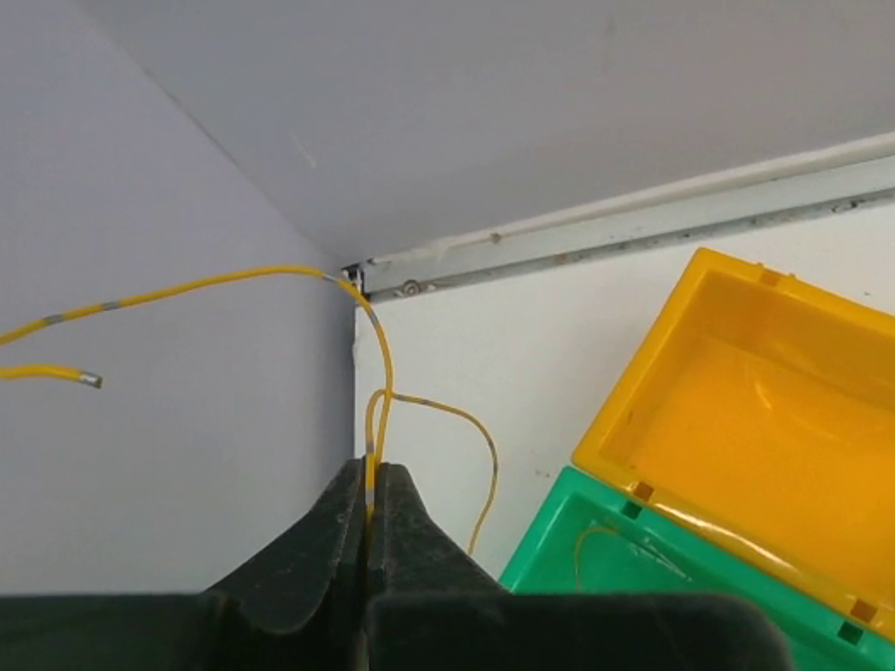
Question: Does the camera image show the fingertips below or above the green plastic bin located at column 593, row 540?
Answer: above

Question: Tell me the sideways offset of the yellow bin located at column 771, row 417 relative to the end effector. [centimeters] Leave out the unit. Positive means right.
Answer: 20.0

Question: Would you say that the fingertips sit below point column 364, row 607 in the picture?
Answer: no

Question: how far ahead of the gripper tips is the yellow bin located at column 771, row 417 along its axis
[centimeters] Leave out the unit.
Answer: 13.0

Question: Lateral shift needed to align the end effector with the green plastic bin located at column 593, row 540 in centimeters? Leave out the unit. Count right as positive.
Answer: 10.8

